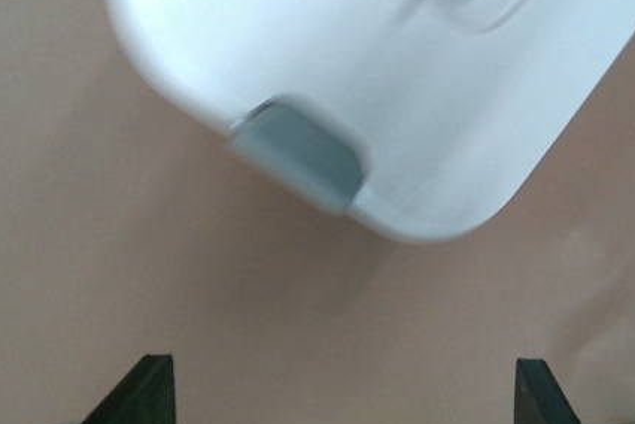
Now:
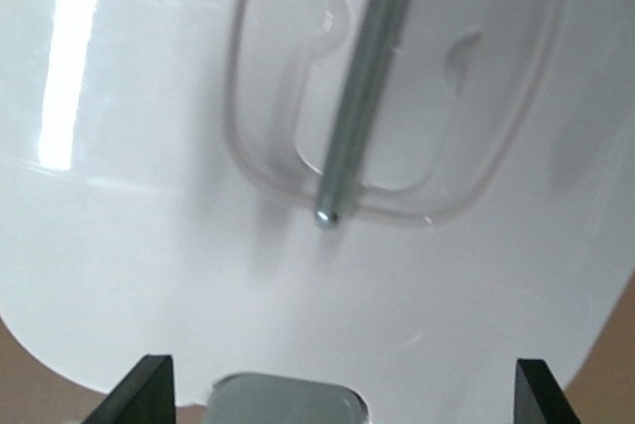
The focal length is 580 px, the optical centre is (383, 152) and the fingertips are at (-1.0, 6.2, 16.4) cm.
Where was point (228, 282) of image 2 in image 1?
[324, 12]
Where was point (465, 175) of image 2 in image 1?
[497, 5]
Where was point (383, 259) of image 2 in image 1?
[429, 43]
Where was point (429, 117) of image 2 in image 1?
out of view
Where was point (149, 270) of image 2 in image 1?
out of view
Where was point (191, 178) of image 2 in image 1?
out of view
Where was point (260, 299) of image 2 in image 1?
[340, 36]
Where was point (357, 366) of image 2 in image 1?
[378, 127]
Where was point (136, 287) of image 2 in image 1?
out of view
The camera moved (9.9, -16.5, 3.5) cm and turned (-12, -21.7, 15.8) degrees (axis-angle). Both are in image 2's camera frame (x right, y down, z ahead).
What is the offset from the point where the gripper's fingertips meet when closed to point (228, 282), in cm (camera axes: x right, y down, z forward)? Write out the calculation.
Same point in image 1: (324, 12)
Lens distortion: small
Without the rotation = (324, 12) rotated by (12, 21.7, -15.8) degrees = (491, -138)
Parallax in y = -138 - 282 = -420 px
Pixels from centre = -138 - 152 = -290 px
Depth = (focal length · move down - pixels from centre · move ahead) / parallax = (580 · (-16.5) - (-290) · 3.5) / (-420) = (-9570 - (-1015)) / (-420) = -8555 / (-420) = 20.4 cm
Right of the camera = (x - centre x) · depth / focal length = (228 - 383) · 20.4 / 580 = -5.5 cm
Down from the camera = (y - centre y) · depth / focal length = (282 - 152) · 20.4 / 580 = 4.6 cm
Offset = (right, down, depth) - fingertips = (-5.5, 4.6, 20.4) - (-1.0, 6.2, 16.4) = (-4.5, -1.6, 4.0) cm
Between the fingers? no
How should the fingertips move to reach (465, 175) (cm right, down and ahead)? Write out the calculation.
Same point in image 1: (497, 5)
Lens distortion: small
Without the rotation = (497, 5) rotated by (12, 21.7, -15.8) degrees = (699, -238)
Parallax in y = -238 - 175 = -413 px
Pixels from centre = -238 - 152 = -390 px
Depth = (focal length · move down - pixels from centre · move ahead) / parallax = (580 · (-16.5) - (-390) · 3.5) / (-413) = (-9570 - (-1365)) / (-413) = -8205 / (-413) = 19.9 cm
Right of the camera = (x - centre x) · depth / focal length = (465 - 383) · 19.9 / 580 = 2.8 cm
Down from the camera = (y - centre y) · depth / focal length = (175 - 152) · 19.9 / 580 = 0.8 cm
Offset = (right, down, depth) - fingertips = (2.8, 0.8, 19.9) - (-1.0, 6.2, 16.4) = (3.8, -5.4, 3.5) cm
Between the fingers? no
